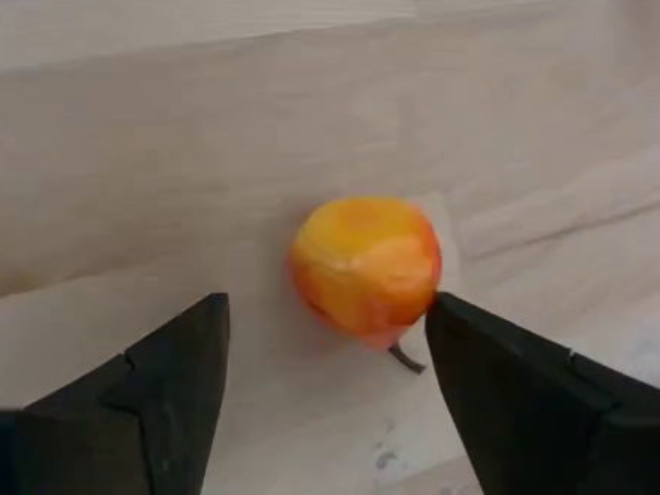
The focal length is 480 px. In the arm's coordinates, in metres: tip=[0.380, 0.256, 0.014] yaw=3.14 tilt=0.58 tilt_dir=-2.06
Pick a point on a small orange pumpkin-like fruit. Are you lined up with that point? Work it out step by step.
Small orange pumpkin-like fruit: at (364, 249)
Where the gripper would land: (326, 309)
Gap right in the image ≈ 0.000 m
Gap up in the image ≈ 0.012 m
Image right, in the arm's axes = (cos(yaw), sin(yaw)) = (cos(3.14), sin(3.14)) = (-1.000, 0.002)
Image up, in the arm's axes = (-sin(yaw), cos(yaw)) = (-0.002, -1.000)
Move = gap right × image right + gap up × image up = 0.000 × (-1.000, 0.002) + 0.012 × (-0.002, -1.000) = (0.000, -0.012) m
Target = tip + move = (0.380, 0.256) + (0.000, -0.012) = (0.380, 0.244) m
Length of the move = √(0.000² + (-0.012)²) = 0.012 m
Lined up (within 0.02 m)? 0.012 < 0.02, so yes
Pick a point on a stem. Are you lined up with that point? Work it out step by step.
Stem: at (404, 358)
Where the gripper would land: (326, 309)
Gap right in the image ≈ 0.025 m
Gap up in the image ≈ -0.013 m
Image right, in the arm's axes = (cos(yaw), sin(yaw)) = (cos(3.14), sin(3.14)) = (-1.000, 0.002)
Image up, in the arm's axes = (-sin(yaw), cos(yaw)) = (-0.002, -1.000)
Move = gap right × image right + gap up × image up = 0.025 × (-1.000, 0.002) + (-0.013) × (-0.002, -1.000) = (-0.025, 0.013) m
Target = tip + move = (0.380, 0.256) + (-0.025, 0.013) = (0.355, 0.269) m
Length of the move = √((-0.025)² + 0.013²) = 0.028 m
Lined up (within 0.02 m)? 0.028 ≥ 0.02, so no
